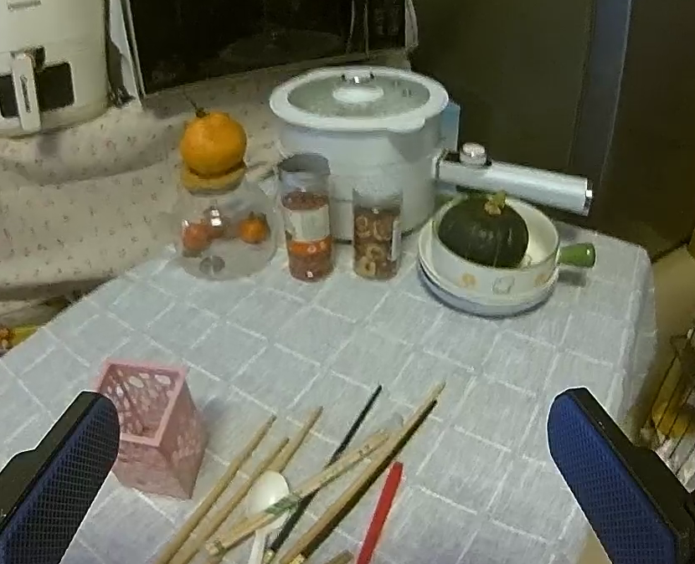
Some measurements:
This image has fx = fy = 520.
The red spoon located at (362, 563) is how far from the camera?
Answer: About 36.1 cm.
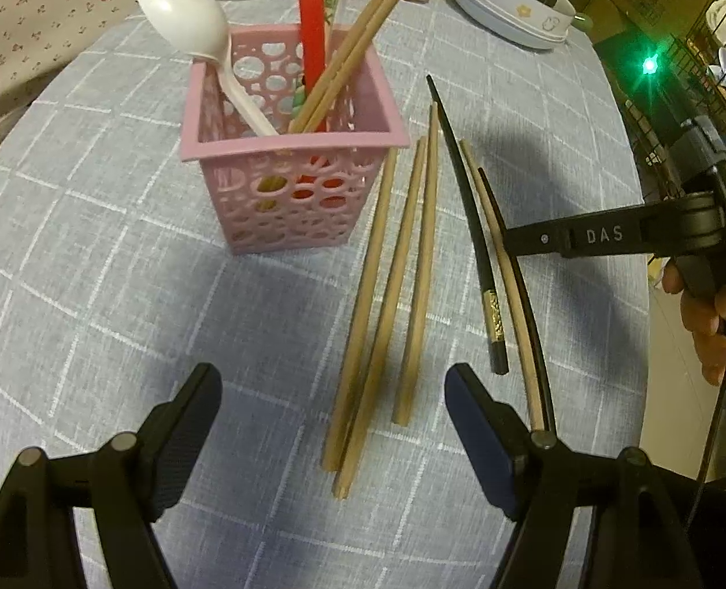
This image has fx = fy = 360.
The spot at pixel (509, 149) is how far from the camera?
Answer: About 26.2 cm.
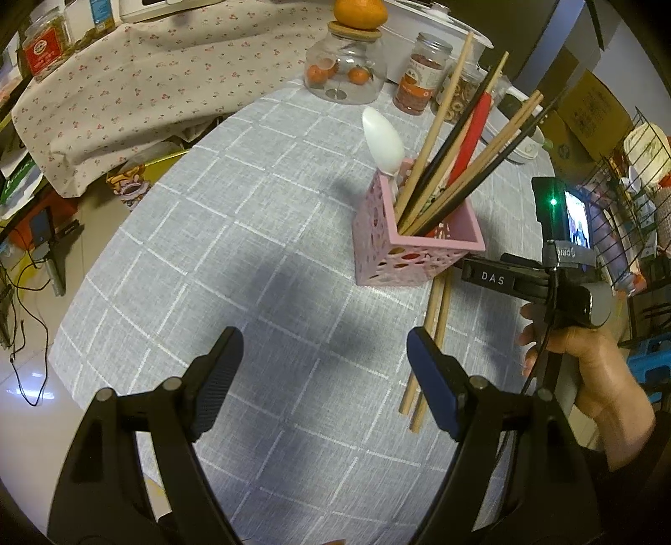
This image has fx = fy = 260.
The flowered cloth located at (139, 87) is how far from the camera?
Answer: About 31.2 cm.
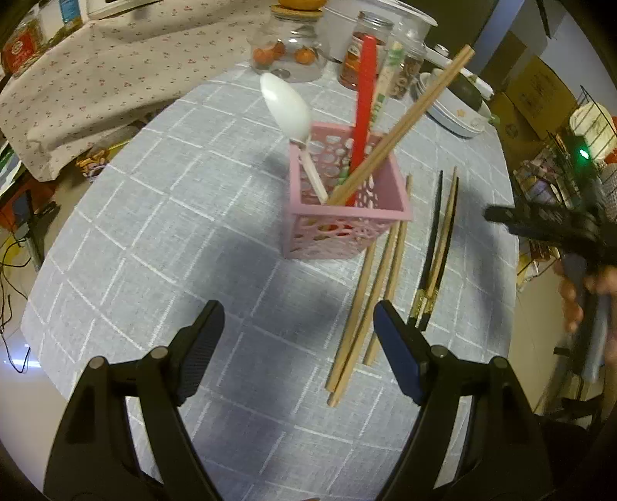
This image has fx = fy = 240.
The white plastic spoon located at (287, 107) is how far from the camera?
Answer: About 12.2 cm.
